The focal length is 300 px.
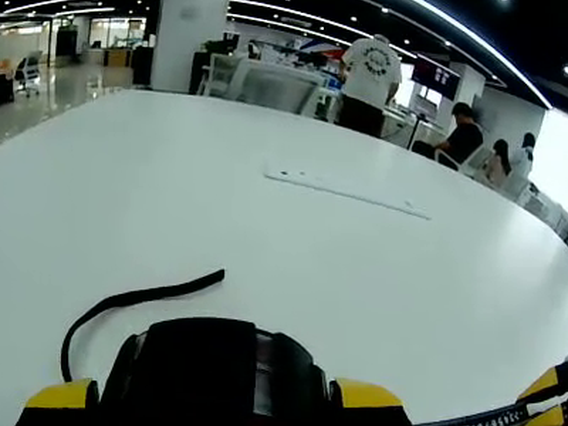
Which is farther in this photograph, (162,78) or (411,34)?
(411,34)

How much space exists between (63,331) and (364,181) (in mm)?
493

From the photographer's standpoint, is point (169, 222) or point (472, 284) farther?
point (472, 284)

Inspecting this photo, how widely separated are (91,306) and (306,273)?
173 millimetres

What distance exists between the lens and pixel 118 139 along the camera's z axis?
415 mm

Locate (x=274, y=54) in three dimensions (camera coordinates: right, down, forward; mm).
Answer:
(-62, -2960, 5124)

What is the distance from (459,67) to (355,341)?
23.590 feet

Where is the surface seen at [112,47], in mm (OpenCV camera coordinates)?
(-3320, -3543, 4841)

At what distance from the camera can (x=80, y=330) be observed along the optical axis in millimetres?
143

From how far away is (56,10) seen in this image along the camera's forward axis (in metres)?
3.909

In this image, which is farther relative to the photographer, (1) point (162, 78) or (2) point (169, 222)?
(1) point (162, 78)

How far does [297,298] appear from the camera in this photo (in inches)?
8.92

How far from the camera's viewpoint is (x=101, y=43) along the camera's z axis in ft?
15.648

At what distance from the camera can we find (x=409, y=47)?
573.7cm

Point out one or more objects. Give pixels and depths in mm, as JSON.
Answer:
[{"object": "tape measure case", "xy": [216, 403], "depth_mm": 67}]

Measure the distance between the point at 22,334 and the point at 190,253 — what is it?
147mm

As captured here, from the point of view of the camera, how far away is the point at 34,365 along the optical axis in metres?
0.109

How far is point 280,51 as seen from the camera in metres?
5.425
